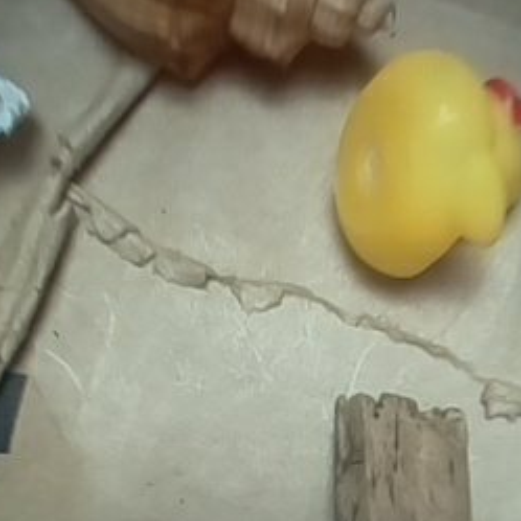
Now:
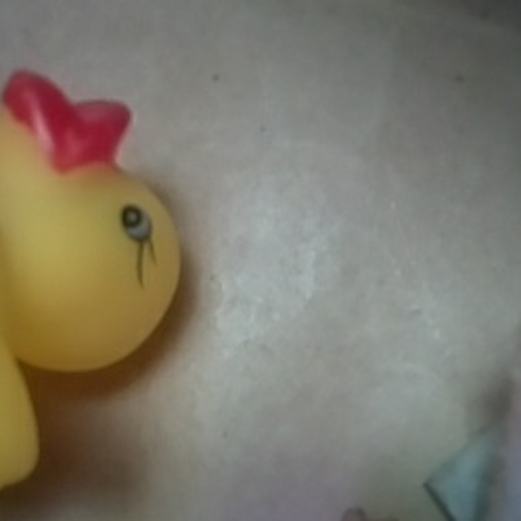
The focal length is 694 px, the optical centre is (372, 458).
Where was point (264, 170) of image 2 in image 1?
out of view
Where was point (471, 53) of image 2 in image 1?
out of view
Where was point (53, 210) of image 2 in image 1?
[516, 143]
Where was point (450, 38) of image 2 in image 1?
out of view
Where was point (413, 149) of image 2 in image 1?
out of view
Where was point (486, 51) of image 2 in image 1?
out of view
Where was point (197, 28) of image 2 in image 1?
out of view
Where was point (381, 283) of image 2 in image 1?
out of view
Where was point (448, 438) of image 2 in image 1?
out of view
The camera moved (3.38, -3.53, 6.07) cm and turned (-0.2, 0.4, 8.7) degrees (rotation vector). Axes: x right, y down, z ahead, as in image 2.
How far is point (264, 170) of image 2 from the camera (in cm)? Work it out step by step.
Same point in image 1: out of view, so can't triangulate
Estimated depth ≈ 6.2 cm
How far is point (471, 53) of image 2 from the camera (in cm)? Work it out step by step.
Same point in image 1: out of view, so can't triangulate
Estimated depth ≈ 6.3 cm
